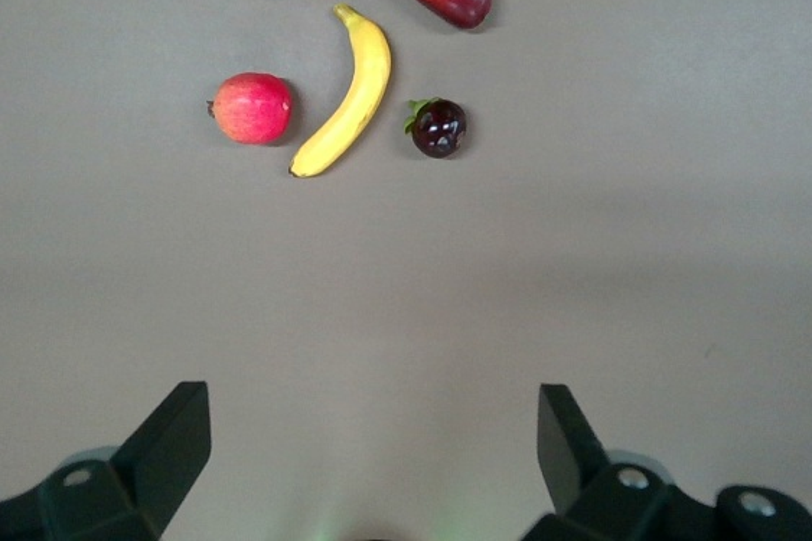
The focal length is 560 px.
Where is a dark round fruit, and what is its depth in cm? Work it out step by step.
Position in the image: (437, 129)
Opposite edges: (426, 155), (449, 102)
Size in the image = sqrt((449 - 426)**2 + (155 - 102)**2) = 58 px
Real size ~ 5.9 cm
Depth = focal length * real size / size in the image = 560 * 5.9 / 58 = 57.0 cm
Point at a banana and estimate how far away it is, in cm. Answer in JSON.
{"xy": [343, 126], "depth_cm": 58.9}
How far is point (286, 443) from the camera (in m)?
0.689
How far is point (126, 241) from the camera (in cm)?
66.0
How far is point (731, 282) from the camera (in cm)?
63.0
